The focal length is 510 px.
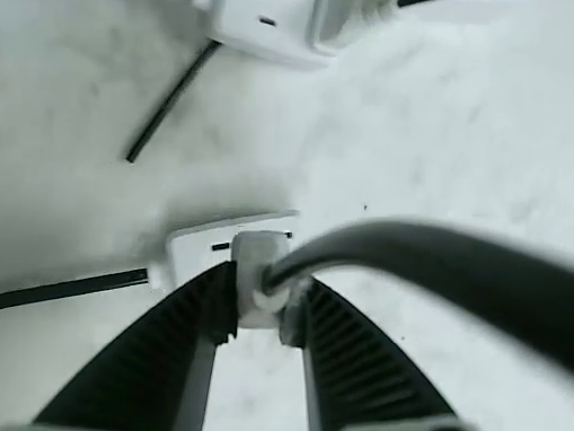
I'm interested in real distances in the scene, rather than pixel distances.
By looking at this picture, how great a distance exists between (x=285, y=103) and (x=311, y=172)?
29 mm

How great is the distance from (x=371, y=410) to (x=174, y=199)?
125 mm

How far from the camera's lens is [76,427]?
0.08 meters

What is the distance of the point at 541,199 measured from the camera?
0.22 m

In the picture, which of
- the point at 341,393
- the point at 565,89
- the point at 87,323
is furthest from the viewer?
the point at 565,89

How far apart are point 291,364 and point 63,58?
5.64 inches

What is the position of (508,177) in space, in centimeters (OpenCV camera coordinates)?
(9.5, -1.6, 22.0)

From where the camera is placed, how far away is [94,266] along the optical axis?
184 mm

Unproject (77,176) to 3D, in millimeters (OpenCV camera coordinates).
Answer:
(-77, -14, 186)

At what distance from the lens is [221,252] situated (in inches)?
7.60

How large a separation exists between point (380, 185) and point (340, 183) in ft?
0.06

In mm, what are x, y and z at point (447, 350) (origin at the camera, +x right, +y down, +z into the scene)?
(66, 55, 209)

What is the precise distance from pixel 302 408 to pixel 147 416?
123 millimetres

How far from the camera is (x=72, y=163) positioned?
0.610ft

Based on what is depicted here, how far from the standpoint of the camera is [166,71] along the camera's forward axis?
0.20m

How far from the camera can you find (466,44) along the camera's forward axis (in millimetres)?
222

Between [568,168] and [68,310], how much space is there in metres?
0.21

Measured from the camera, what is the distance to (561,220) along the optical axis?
224 millimetres

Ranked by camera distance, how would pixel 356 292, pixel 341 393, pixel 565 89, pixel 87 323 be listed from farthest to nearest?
1. pixel 565 89
2. pixel 356 292
3. pixel 87 323
4. pixel 341 393

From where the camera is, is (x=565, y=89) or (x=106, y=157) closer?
(x=106, y=157)

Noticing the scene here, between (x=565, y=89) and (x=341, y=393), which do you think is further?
(x=565, y=89)

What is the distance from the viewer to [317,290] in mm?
129

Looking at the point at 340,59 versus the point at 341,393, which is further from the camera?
the point at 340,59
